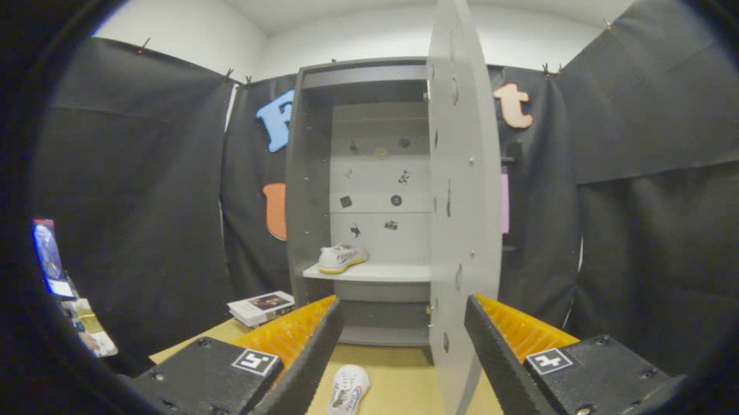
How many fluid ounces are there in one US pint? One US pint is 16 US fluid ounces.
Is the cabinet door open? Yes, it's open.
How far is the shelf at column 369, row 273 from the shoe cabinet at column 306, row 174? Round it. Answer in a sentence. The shelf at column 369, row 273 and the shoe cabinet at column 306, row 174 are 0.34 m apart.
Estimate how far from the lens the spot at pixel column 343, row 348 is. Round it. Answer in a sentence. The range from the camera to the spot at pixel column 343, row 348 is 0.69 m.
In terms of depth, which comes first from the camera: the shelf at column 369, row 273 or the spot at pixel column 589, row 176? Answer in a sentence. When the shelf at column 369, row 273 and the spot at pixel column 589, row 176 are compared by distance to the camera, the closer is the shelf at column 369, row 273.
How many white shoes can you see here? There are two white shoes.
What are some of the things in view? Cabinet, shoes, books, big colourful letters, black curtains, gripper fingers
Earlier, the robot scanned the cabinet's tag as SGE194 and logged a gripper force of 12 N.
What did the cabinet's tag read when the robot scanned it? The cabinet's tag read SGE194.
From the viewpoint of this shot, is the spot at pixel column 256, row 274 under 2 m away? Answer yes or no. Yes
